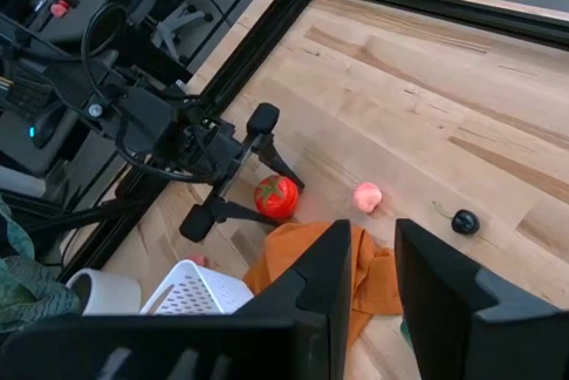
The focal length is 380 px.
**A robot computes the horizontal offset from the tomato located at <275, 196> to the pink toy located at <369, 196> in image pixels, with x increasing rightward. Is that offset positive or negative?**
Positive.

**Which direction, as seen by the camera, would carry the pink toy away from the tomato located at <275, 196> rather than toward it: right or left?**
Right.

